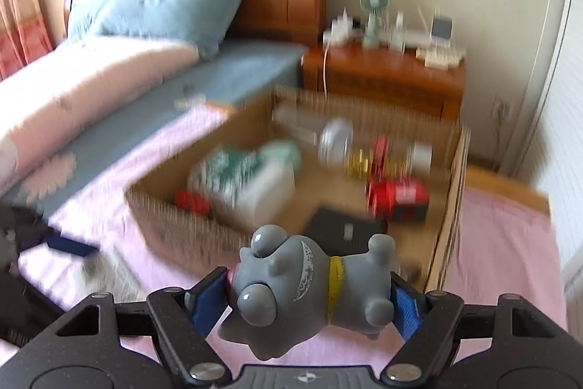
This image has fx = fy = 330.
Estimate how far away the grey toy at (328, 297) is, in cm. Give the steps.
True span ≈ 5.7 cm
Opposite edges: (229, 289), (392, 303)
Span in pixels = √((392 − 229)² + (303 − 289)²) = 164 px
Distance = focal length × true span / span in pixels = 330 × 5.7 / 164 = 11.5 cm
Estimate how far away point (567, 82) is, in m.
0.74
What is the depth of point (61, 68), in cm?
73.1
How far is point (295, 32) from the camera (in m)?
1.05
